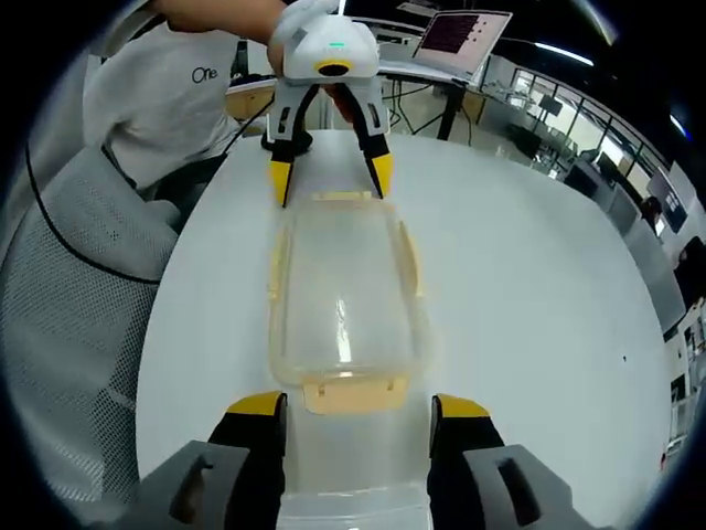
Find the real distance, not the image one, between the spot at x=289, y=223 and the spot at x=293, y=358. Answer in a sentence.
Taking depth into account, the spot at x=289, y=223 and the spot at x=293, y=358 are 13.3 cm apart.
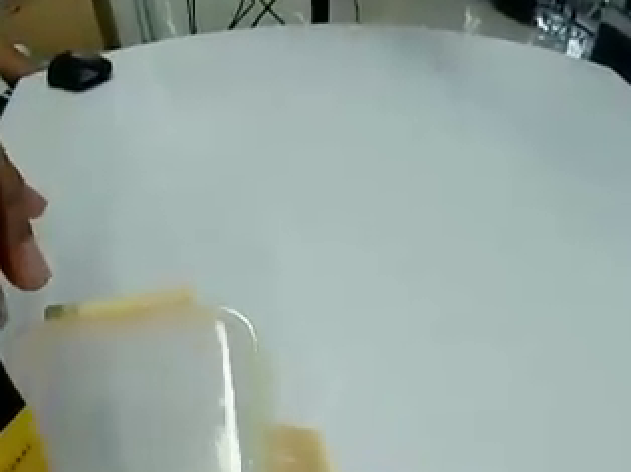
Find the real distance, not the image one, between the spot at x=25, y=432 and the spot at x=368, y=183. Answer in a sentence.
Taking depth into account, the spot at x=25, y=432 and the spot at x=368, y=183 are 29.0 cm apart.
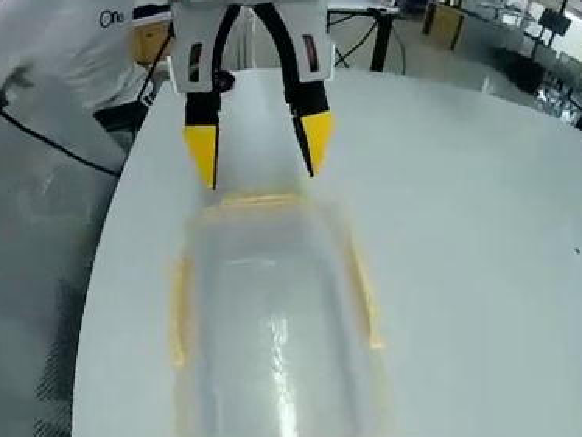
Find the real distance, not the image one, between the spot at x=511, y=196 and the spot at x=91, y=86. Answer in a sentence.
Taking depth into account, the spot at x=511, y=196 and the spot at x=91, y=86 are 89.1 cm apart.
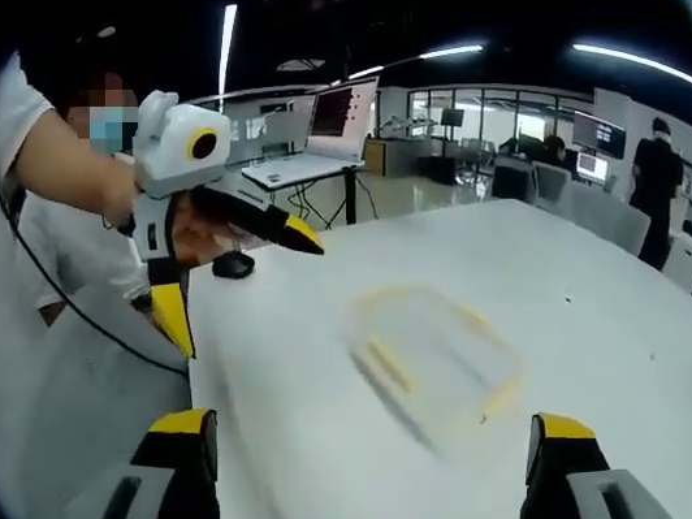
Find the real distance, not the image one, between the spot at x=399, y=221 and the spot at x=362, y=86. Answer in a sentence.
Taking depth into account, the spot at x=399, y=221 and the spot at x=362, y=86 are 39.4 cm apart.
